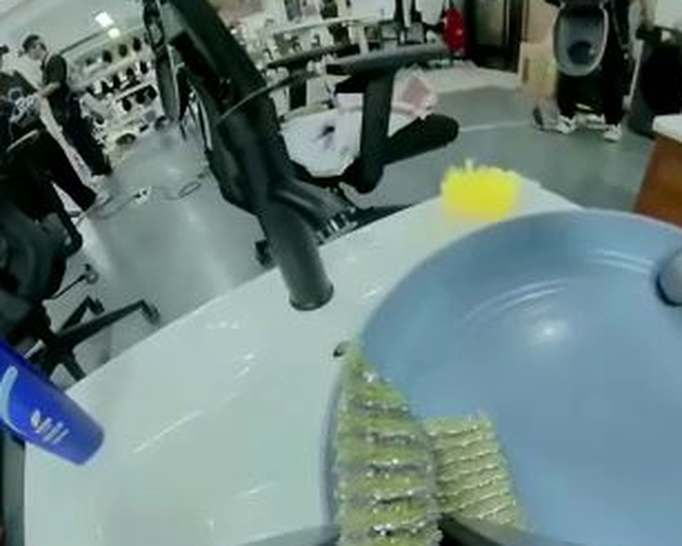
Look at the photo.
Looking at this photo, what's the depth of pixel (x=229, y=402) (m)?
around 0.265 m
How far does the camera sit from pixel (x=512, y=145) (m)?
around 1.959 m
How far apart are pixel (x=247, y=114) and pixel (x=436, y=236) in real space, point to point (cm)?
around 23.1 cm
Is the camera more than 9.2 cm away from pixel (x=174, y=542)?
yes
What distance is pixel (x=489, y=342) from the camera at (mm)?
around 159 mm
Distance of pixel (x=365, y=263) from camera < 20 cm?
no
